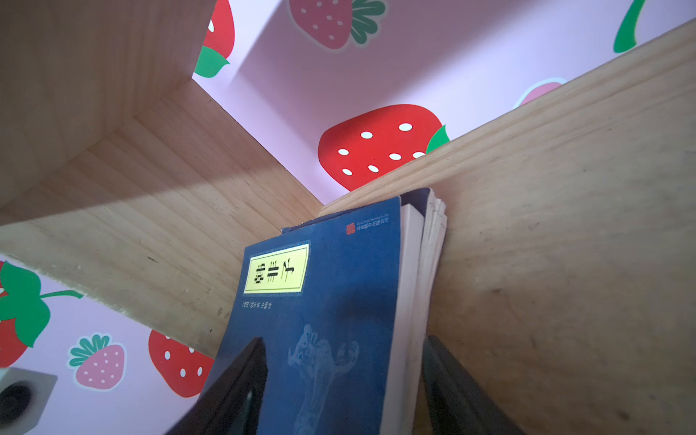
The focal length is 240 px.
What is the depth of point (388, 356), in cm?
9.5
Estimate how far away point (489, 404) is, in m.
0.06
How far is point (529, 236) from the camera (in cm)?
11.4
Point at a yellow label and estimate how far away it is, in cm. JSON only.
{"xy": [276, 269], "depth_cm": 19.1}
